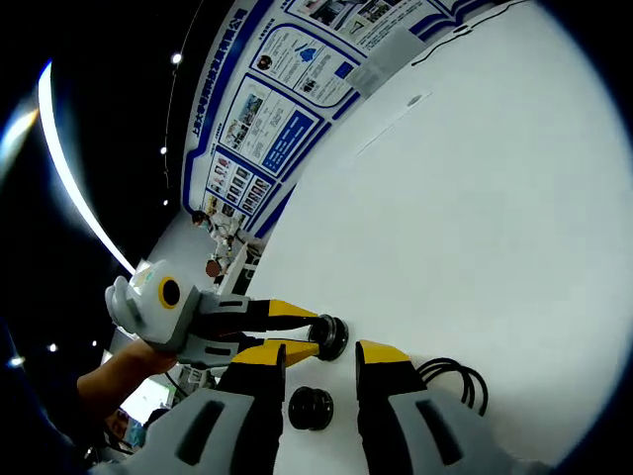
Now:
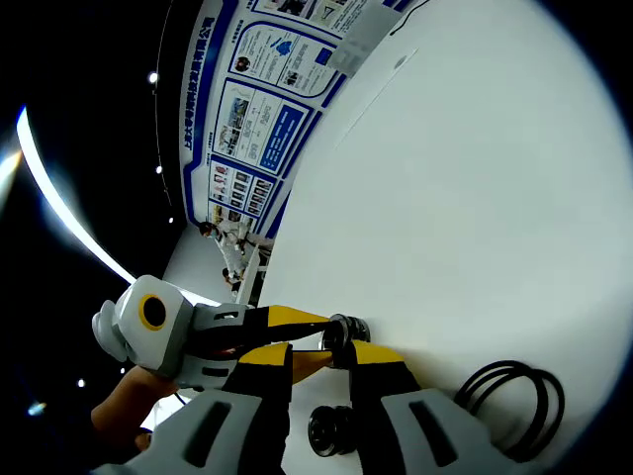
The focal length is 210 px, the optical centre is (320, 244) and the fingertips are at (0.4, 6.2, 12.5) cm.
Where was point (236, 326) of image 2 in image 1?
[240, 313]
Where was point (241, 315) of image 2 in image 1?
[245, 304]
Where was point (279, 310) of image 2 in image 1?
[278, 303]
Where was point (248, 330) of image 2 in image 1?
[250, 317]
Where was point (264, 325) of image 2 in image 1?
[265, 314]
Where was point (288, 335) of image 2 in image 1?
[283, 326]
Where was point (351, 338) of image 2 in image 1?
[335, 335]
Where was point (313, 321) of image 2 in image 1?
[305, 315]
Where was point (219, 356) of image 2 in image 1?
[221, 338]
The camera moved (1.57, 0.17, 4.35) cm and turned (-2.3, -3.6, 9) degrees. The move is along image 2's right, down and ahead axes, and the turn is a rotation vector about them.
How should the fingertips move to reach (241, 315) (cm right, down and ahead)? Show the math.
Match in image 1: (245, 304)
Lens distortion: too large to triangulate
Estimated depth ≈ 15.9 cm
Right of the camera ≈ -6.6 cm
Down from the camera ≈ 5.8 cm
From the fingertips = (right, down, depth) - fingertips = (-6.6, 5.8, 15.9) - (0.4, 6.2, 12.5) = (-7.0, -0.4, 3.4) cm
Would closing now pinch that exact spot? no
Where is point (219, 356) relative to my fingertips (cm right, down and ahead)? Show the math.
Match in image 1: (221, 338)
Lens distortion: too large to triangulate
Estimated depth ≈ 14.1 cm
Right of the camera ≈ -8.4 cm
Down from the camera ≈ 9.3 cm
From the fingertips = (right, down, depth) - fingertips = (-8.4, 9.3, 14.1) - (0.4, 6.2, 12.5) = (-8.8, 3.1, 1.6) cm
Would closing now pinch that exact spot? no
